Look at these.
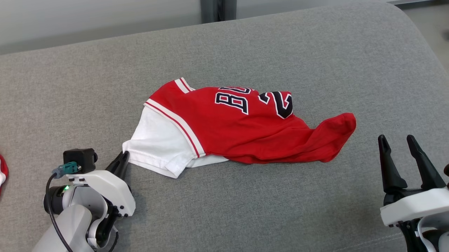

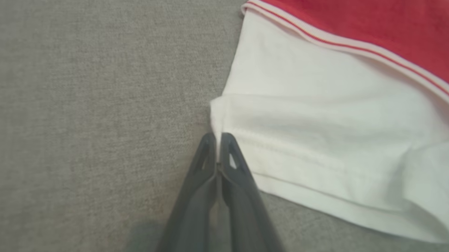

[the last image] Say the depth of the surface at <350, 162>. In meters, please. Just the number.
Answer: 0.112
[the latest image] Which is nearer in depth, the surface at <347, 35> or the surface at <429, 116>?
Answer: surface at <429, 116>
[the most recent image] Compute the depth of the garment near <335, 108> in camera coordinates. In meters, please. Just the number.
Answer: 0.114
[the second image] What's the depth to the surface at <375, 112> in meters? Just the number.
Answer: 0.115
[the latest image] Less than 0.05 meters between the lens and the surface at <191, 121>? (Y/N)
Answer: N.
